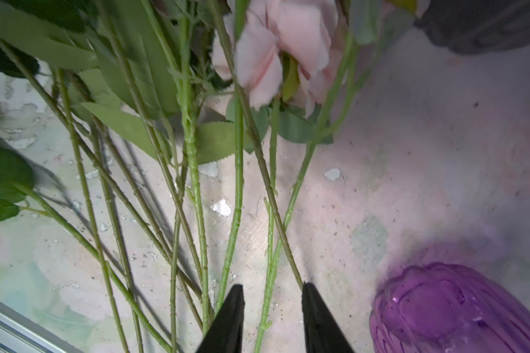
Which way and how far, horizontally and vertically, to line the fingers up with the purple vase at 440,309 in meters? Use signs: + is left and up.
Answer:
-0.130, -0.068
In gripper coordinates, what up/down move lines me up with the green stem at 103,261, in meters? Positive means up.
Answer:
-0.061
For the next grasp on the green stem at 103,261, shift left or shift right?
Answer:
left
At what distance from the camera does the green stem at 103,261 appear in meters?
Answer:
0.186
